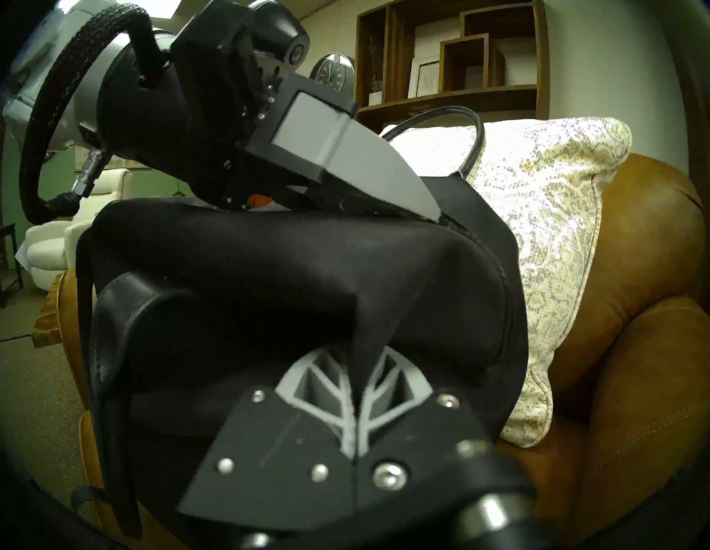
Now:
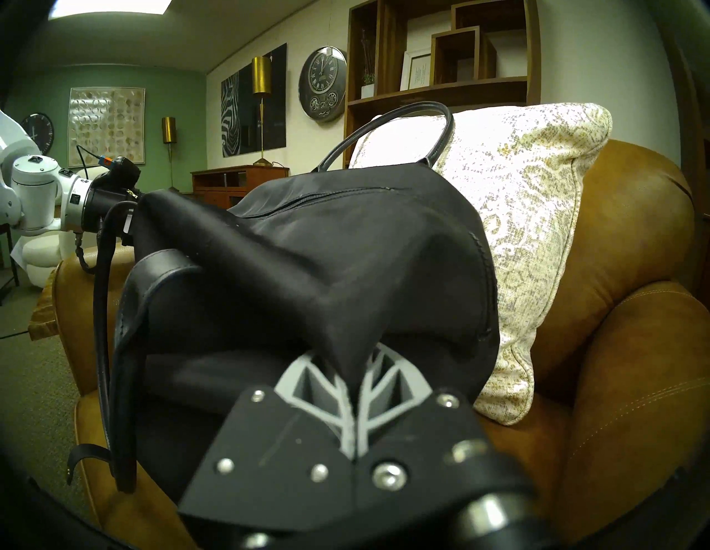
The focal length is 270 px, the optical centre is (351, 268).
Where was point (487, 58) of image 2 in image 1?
[496, 66]
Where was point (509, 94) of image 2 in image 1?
[517, 103]
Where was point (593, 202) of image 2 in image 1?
[610, 217]
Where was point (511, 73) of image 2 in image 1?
[520, 81]
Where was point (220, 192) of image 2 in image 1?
hidden
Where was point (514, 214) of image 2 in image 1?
[537, 233]
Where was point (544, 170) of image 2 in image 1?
[566, 187]
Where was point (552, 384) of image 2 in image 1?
[566, 399]
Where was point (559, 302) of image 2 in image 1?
[578, 321]
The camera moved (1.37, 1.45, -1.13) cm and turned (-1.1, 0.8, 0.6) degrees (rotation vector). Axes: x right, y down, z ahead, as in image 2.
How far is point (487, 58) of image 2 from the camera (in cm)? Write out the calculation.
Same point in image 1: (496, 66)
Lens distortion: too large to triangulate
Depth by eye ~ 118.5 cm
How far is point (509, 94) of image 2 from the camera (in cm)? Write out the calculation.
Same point in image 1: (517, 103)
Lens distortion: too large to triangulate
Depth by eye ~ 118.6 cm
